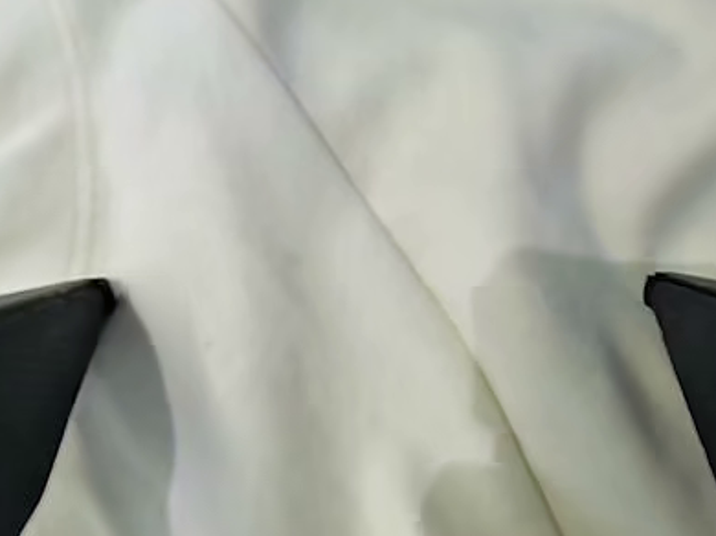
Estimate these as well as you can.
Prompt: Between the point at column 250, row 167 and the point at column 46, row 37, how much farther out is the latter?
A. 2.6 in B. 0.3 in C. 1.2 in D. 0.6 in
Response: C.

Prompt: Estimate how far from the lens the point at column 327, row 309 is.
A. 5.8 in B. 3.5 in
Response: B.

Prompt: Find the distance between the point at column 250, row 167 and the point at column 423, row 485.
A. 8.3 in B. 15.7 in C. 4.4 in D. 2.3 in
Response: D.

